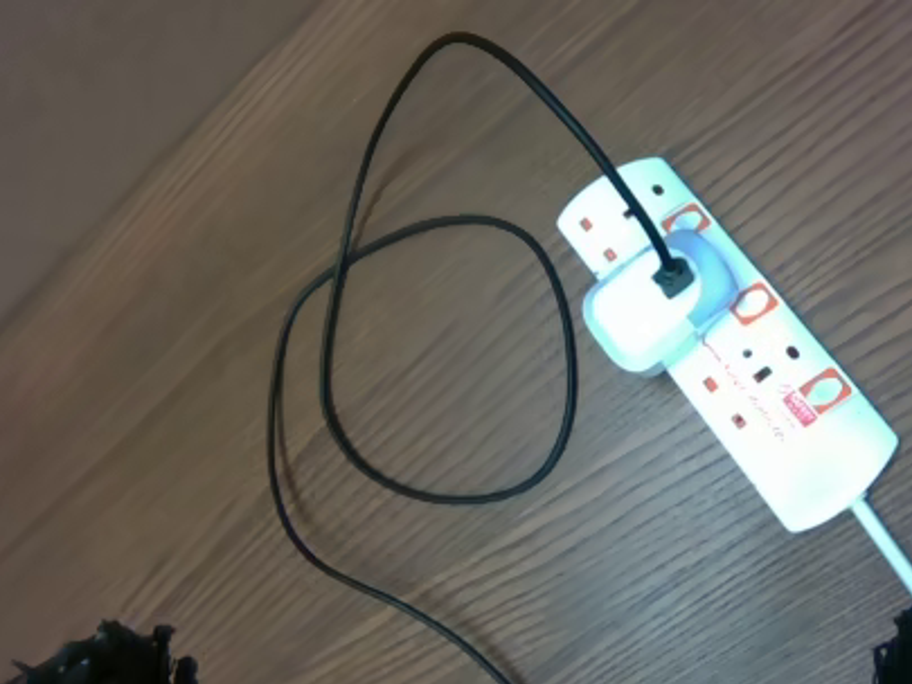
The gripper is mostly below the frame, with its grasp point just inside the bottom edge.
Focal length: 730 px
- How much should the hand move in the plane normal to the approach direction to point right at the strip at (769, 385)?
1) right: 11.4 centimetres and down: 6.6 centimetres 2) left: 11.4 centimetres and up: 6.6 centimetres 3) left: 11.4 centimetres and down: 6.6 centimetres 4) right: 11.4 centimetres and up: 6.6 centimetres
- 1
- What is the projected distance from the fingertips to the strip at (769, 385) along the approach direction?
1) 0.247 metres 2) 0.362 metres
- 1
